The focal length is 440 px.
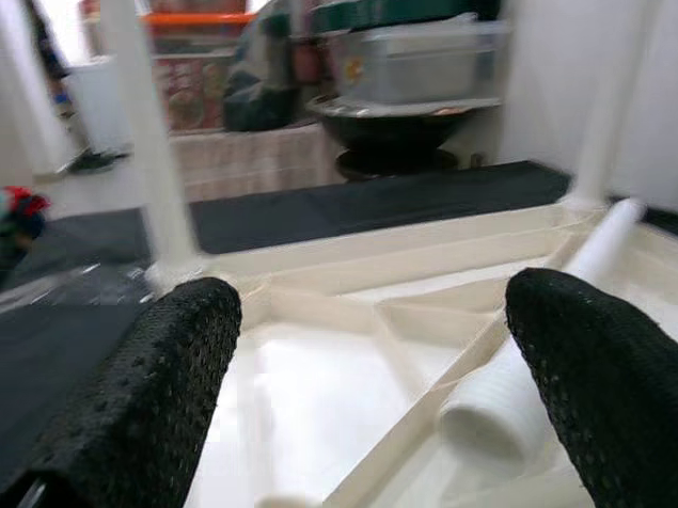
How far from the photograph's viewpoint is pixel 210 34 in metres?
0.94

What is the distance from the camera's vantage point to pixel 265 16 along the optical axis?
0.97 m

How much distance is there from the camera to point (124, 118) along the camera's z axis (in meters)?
0.32

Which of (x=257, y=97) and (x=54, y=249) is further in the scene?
(x=257, y=97)

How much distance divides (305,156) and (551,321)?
102.7 cm

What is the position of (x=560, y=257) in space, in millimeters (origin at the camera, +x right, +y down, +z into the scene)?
(212, 3, 410)

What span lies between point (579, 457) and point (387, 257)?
34.2cm

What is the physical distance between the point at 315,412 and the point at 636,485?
0.766 feet

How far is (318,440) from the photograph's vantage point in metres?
0.26

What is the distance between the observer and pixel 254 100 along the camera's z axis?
39.59 inches

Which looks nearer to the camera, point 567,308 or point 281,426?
point 567,308

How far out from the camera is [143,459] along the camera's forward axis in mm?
60

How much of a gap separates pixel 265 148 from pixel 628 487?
1040 mm

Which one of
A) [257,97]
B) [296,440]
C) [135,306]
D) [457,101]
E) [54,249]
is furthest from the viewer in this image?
[257,97]

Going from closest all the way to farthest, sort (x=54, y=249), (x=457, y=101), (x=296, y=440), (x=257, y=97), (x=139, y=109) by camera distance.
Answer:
(x=296, y=440), (x=139, y=109), (x=54, y=249), (x=457, y=101), (x=257, y=97)

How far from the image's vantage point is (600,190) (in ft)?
1.56

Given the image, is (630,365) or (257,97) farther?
(257,97)

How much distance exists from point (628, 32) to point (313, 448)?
0.46 m

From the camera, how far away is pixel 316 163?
108.6 centimetres

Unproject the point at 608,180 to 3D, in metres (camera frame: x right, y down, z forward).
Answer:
(0.300, -0.082, 0.475)

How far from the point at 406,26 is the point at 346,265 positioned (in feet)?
1.87

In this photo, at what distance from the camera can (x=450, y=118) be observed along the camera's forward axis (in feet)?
2.62

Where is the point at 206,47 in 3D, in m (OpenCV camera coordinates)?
(-0.291, -0.455, 0.950)
